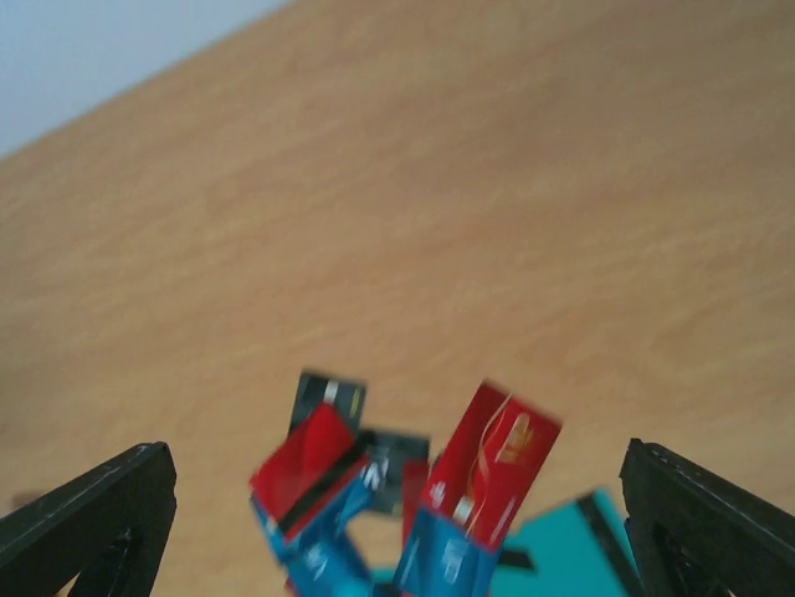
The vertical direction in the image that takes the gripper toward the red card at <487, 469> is down.
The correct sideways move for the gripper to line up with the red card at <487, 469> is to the right.
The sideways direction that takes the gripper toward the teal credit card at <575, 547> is right.
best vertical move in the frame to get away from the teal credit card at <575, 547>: up
